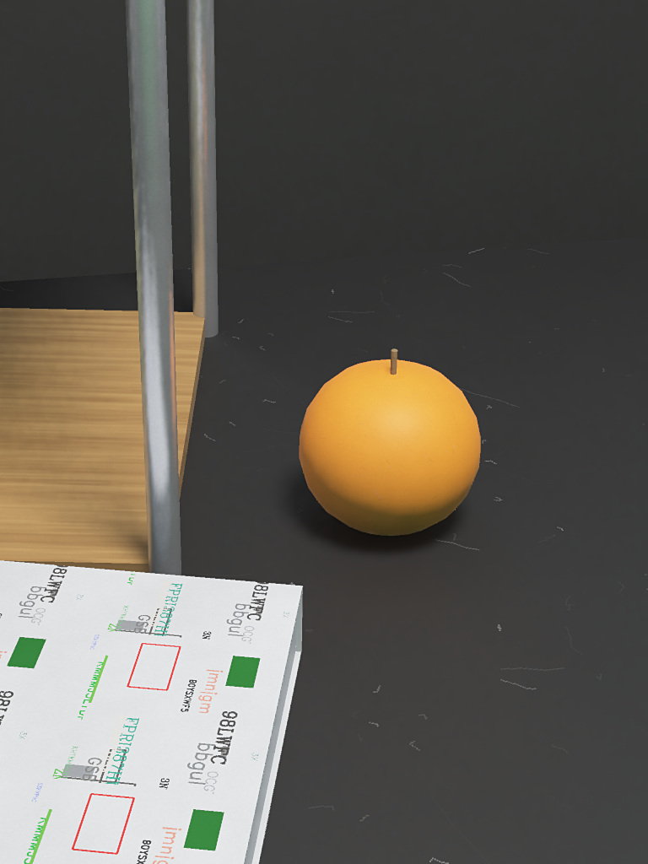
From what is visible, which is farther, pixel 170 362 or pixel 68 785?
pixel 170 362

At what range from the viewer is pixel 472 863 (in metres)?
0.502

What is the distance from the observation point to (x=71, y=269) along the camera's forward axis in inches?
44.11

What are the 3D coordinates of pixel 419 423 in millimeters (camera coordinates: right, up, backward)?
(37, 3, -619)

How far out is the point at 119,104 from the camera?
1068 mm

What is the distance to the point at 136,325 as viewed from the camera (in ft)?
2.596

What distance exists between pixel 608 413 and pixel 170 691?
0.996 ft

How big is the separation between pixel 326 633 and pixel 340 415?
0.085 m

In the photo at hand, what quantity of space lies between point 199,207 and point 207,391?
89 millimetres

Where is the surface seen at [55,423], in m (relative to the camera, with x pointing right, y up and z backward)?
(-0.118, 0.004, -0.708)

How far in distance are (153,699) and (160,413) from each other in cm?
10.9

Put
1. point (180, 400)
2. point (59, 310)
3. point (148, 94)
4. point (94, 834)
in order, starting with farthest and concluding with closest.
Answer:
point (59, 310)
point (180, 400)
point (148, 94)
point (94, 834)

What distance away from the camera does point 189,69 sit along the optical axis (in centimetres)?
73.8

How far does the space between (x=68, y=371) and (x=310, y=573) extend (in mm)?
182

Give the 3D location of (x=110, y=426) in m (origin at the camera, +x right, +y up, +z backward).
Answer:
(-0.094, 0.002, -0.707)

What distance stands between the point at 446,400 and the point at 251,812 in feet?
0.685

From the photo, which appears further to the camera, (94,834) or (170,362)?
(170,362)

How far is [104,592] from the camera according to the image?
56.9cm

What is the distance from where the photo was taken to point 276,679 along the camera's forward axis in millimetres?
530

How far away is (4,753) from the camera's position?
19.55 inches

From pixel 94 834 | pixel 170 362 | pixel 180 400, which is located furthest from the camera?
pixel 180 400

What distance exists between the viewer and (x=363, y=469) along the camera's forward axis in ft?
2.030

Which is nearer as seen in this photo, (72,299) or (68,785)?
(68,785)
